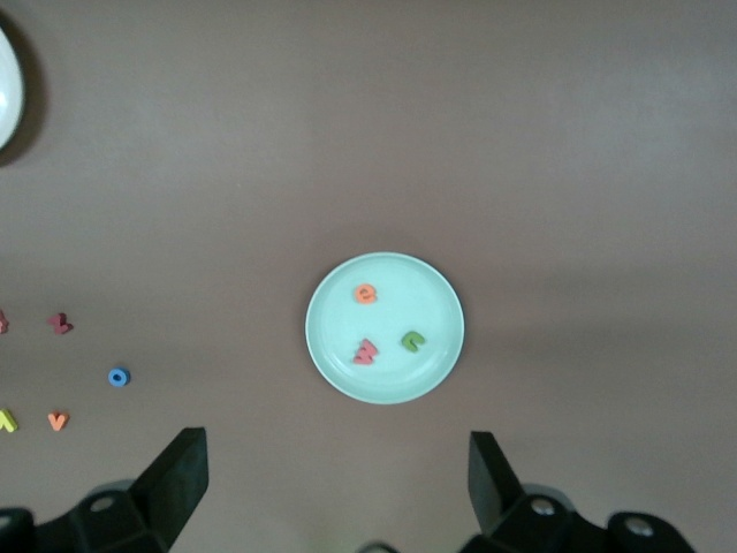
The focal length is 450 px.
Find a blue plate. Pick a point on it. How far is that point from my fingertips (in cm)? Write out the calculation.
Where the fingertips would meet: pixel (342, 440), depth ≈ 16.4 cm
Blue plate: pixel (418, 302), depth ≈ 57.0 cm
Forward = object depth - fingertip depth = 57.0 - 16.4 = 40.6 cm
Right of the fingertips ≈ 7.1 cm
Down from the fingertips ≈ -2.9 cm
Distance = √(forward² + right² + down²) = √(40.6² + 7.1² + (-2.9)²) = 41.3 cm
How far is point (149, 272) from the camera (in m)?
0.573
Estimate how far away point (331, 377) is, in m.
0.579
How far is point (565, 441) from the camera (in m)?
0.610
